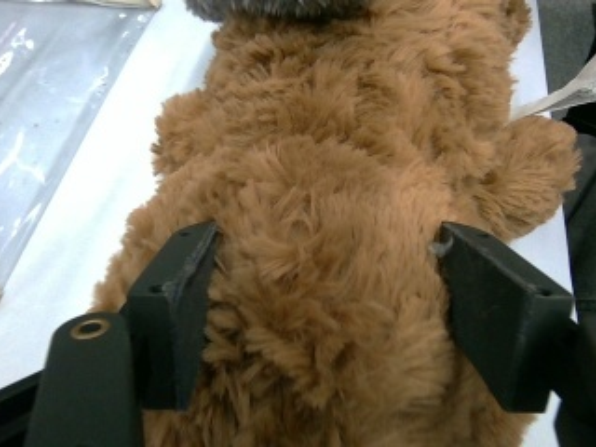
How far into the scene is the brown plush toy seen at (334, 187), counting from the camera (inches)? 4 in.
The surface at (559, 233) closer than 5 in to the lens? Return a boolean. False
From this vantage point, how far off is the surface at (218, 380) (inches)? 3 in.
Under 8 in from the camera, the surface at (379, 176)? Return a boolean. True
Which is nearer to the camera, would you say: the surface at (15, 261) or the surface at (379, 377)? The surface at (379, 377).
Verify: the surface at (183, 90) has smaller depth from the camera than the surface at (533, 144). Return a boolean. False
